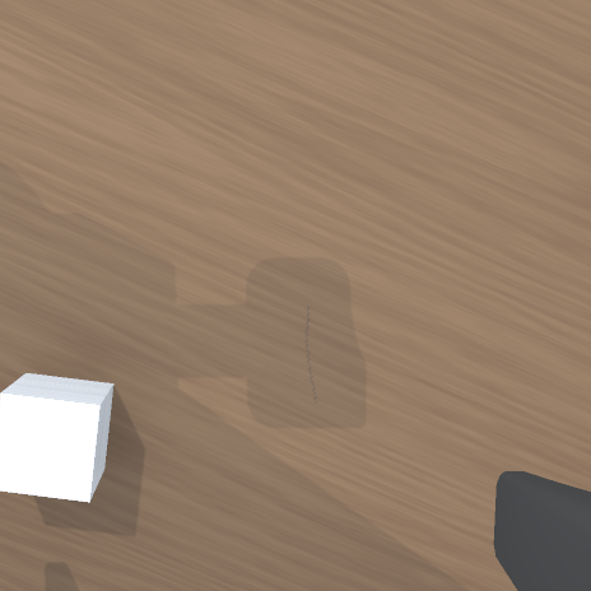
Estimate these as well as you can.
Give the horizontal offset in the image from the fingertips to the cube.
From here, 3.6 cm to the left.

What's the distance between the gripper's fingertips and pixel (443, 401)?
Pixel (443, 401) is 8.0 cm away.

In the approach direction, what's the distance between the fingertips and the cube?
The cube is 2.9 cm ahead.

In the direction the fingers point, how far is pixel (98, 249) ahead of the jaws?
Pixel (98, 249): 5.3 cm.

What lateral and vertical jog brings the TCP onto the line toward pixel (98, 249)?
Just 2.8 cm to the left and 4.7 cm up.

